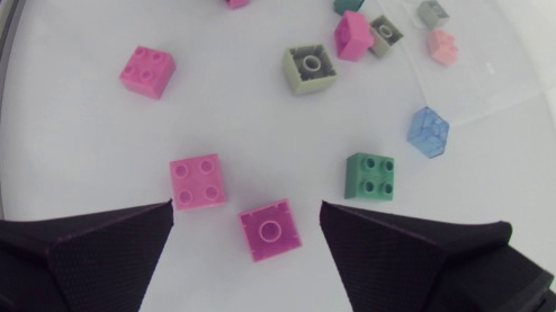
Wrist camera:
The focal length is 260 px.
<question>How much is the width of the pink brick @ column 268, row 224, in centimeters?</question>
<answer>3</answer>
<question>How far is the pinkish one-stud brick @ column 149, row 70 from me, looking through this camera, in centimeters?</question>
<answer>17</answer>
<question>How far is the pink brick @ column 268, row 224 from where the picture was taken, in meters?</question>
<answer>0.15</answer>
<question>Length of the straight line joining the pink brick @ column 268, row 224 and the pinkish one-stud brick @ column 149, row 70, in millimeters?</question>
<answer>132</answer>
